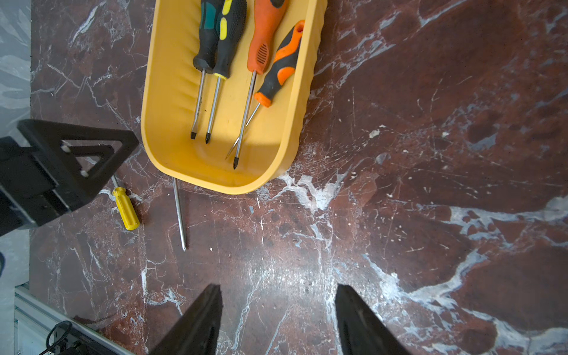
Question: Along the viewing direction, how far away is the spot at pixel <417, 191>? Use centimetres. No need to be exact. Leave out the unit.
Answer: 17

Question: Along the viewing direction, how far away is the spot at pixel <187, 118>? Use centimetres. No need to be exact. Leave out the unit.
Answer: 24

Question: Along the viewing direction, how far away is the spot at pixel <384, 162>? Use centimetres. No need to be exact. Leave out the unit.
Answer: 18

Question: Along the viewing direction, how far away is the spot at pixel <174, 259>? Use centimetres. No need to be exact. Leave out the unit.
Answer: 28

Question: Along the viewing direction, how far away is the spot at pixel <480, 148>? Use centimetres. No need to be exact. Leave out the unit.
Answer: 15

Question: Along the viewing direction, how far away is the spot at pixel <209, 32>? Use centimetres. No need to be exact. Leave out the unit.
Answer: 22

